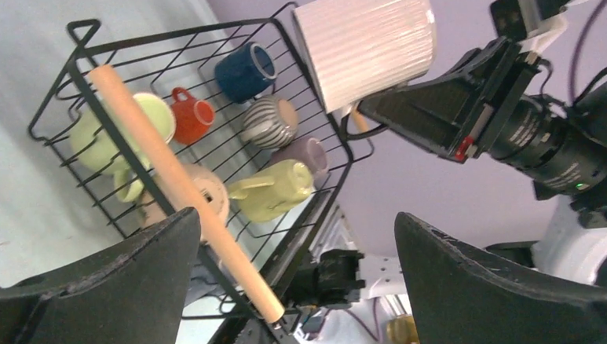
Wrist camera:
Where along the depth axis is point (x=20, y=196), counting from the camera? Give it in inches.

13

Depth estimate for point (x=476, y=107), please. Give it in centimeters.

27

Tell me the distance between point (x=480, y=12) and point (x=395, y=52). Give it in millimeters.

464

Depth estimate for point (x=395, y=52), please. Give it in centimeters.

25

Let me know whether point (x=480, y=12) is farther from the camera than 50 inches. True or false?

false

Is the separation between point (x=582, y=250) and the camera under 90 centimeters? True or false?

true

